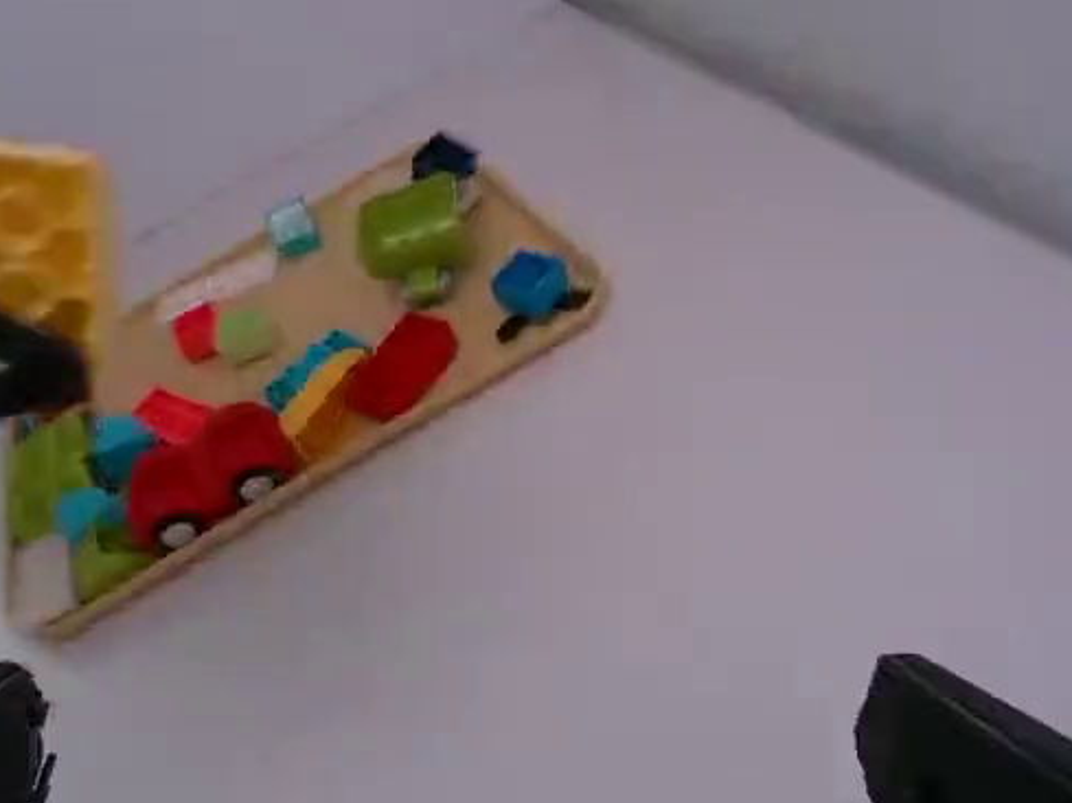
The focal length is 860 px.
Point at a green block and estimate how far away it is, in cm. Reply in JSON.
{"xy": [244, 338], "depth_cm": 55.1}
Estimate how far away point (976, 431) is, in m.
0.350
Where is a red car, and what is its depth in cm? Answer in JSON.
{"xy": [191, 485], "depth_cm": 45.6}
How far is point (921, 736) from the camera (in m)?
0.083
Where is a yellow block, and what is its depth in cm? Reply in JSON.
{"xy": [16, 211], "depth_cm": 18.0}
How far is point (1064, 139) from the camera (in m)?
0.391
